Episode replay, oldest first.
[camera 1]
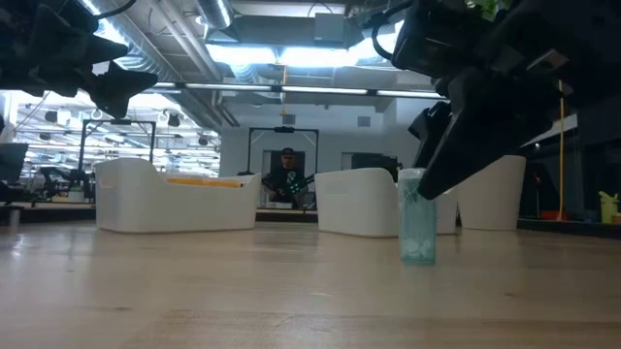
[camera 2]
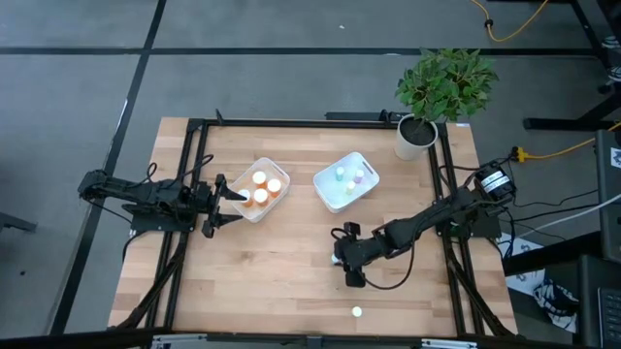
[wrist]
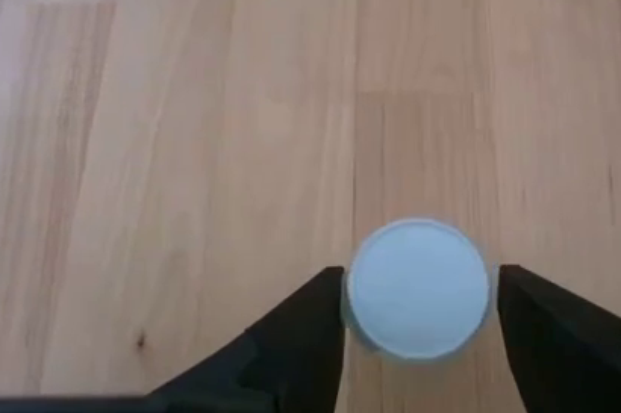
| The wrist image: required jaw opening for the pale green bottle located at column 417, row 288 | 26 millimeters |
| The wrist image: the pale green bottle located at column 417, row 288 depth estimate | 90 millimeters |
